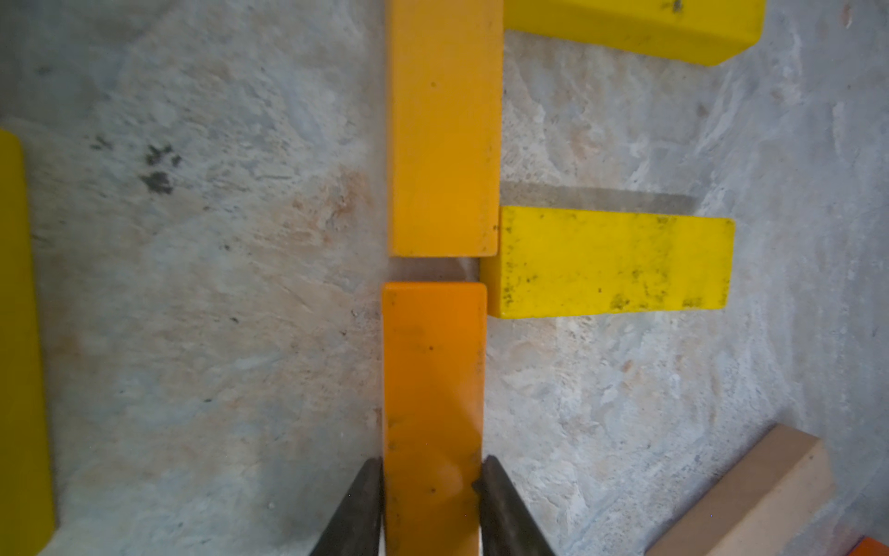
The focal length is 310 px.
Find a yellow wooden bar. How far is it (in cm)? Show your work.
Location: (579, 261)
Opposite edges: (604, 312), (609, 213)
Size in the image = √((609 - 604)² + (312 - 213)²) = 99 px
Real size ≈ 2.8 cm
Distance = focal length × real size / size in the image = 310 × 2.8 / 99 = 8.8 cm
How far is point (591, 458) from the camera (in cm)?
11.7
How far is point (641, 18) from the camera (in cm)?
8.7
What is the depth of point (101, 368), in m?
0.075
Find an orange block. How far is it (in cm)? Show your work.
Location: (430, 321)
Opposite edges: (384, 419), (482, 419)
Size in the image = 482 - 384 = 98 px
Real size ≈ 2.6 cm
Distance = focal length × real size / size in the image = 310 × 2.6 / 98 = 8.2 cm
